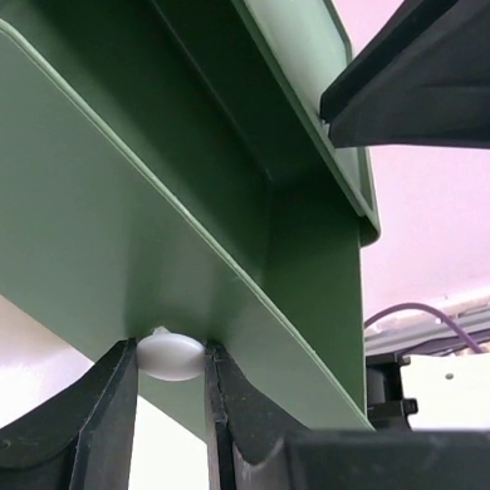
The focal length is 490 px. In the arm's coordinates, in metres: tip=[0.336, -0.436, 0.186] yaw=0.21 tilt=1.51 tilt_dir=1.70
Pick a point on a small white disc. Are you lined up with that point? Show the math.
Small white disc: at (168, 356)
Where the gripper would land if lowered straight down: (167, 354)
Error right in the picture ~ -0.006 m
Error up in the picture ~ -0.005 m
Picture right, in the arm's axes = (cos(yaw), sin(yaw)) = (cos(0.21), sin(0.21)) = (0.978, 0.208)
Picture up, in the arm's axes = (-sin(yaw), cos(yaw)) = (-0.208, 0.978)
Move = error right * picture right + error up * picture up = -0.006 * (0.978, 0.208) + (-0.005) * (-0.208, 0.978) = (-0.005, -0.006) m
Target = tip + move = (0.336, -0.436) + (-0.005, -0.006) = (0.331, -0.442) m
Distance to move = sqrt((-0.005)**2 + (-0.006)**2) = 0.008 m
Lined up (within 0.02 m)? 0.008 < 0.02, so yes
